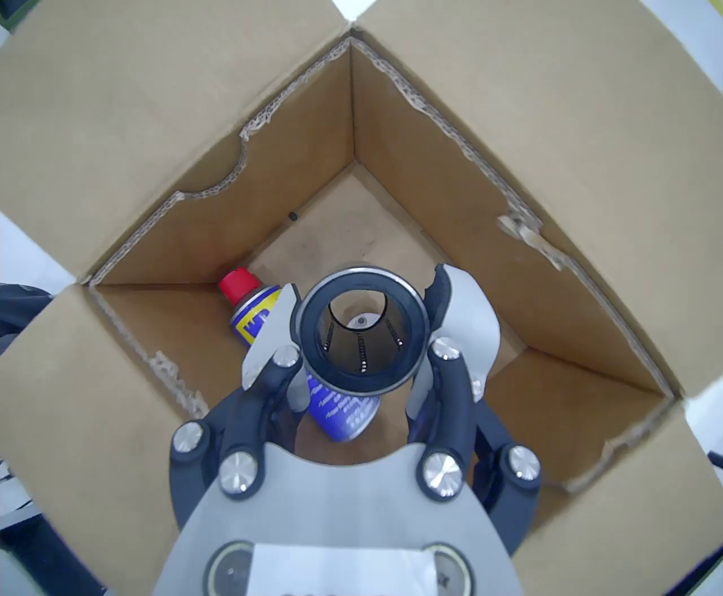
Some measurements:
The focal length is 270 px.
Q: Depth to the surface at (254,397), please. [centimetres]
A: Roughly 8cm.
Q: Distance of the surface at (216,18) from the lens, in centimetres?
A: Roughly 14cm.
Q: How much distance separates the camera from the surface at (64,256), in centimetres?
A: Roughly 16cm.
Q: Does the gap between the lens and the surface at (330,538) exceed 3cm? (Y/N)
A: Y.
